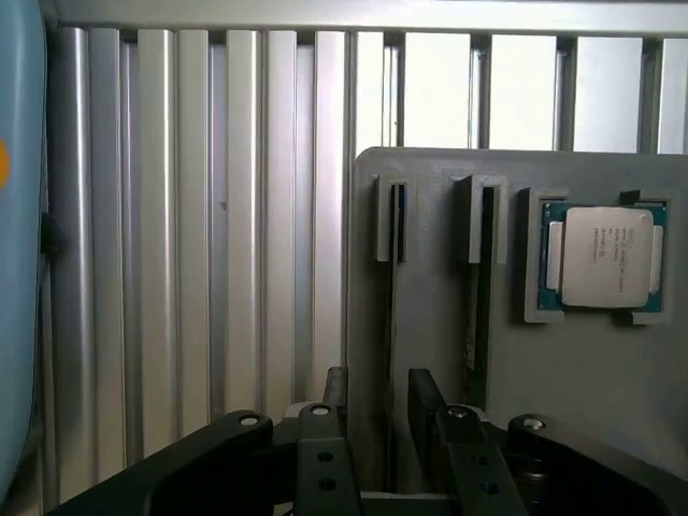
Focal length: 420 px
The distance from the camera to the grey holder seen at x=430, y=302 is 0.191 m.
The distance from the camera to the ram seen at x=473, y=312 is 0.179 m.
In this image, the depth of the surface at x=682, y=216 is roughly 0.189 m.
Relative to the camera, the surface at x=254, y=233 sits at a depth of 0.196 m.
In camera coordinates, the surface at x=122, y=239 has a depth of 0.196 m.
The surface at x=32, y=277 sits 0.162 m from the camera.
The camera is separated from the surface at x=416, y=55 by 0.192 m.
